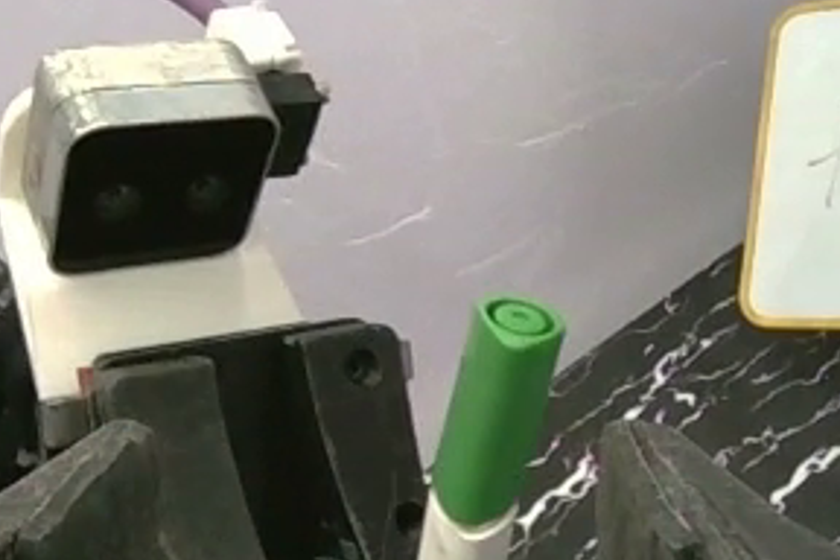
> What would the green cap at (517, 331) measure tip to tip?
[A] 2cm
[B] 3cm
[B]
